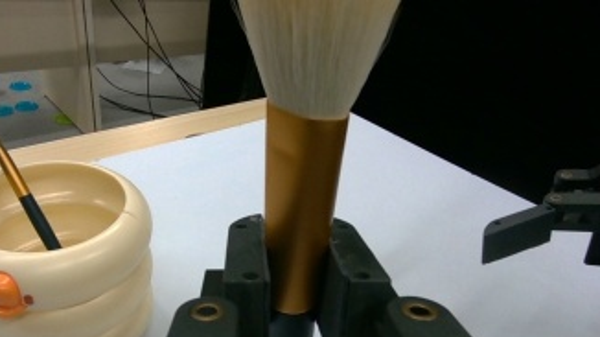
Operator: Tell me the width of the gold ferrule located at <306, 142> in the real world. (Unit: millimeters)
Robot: 14 millimeters.
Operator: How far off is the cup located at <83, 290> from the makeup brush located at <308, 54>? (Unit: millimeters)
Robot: 212 millimeters.
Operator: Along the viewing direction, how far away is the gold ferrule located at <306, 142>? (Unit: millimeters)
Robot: 76 millimeters.
